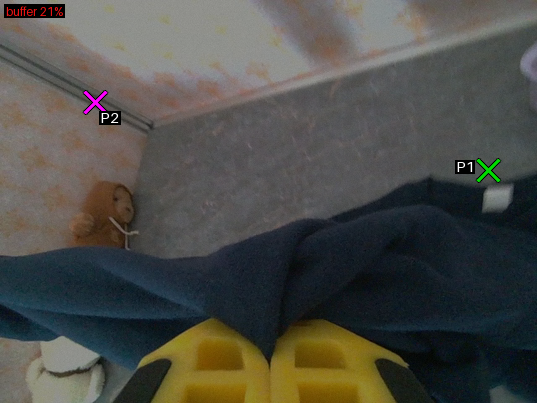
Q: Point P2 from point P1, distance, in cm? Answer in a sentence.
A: Point P2 and point P1 are 83.1 centimetres apart.
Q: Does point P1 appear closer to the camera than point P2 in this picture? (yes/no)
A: yes
